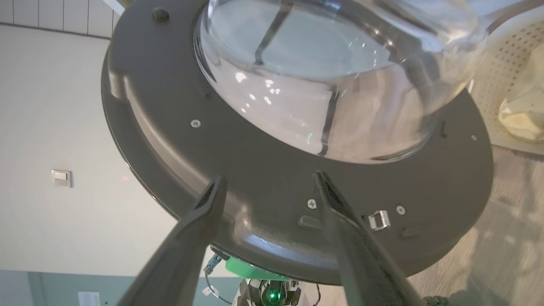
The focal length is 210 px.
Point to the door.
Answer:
[276, 148]

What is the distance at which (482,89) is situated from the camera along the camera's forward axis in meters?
0.380
